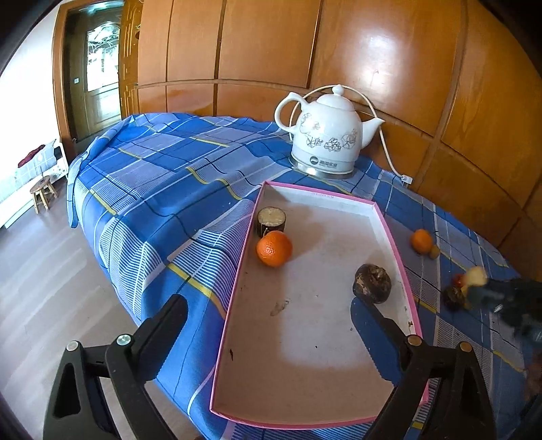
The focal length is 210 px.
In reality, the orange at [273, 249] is 36 millimetres wide.
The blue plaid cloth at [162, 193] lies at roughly 301 millimetres from the camera.
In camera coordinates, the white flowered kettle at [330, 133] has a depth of 352 millimetres.
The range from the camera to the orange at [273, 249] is 210 millimetres.
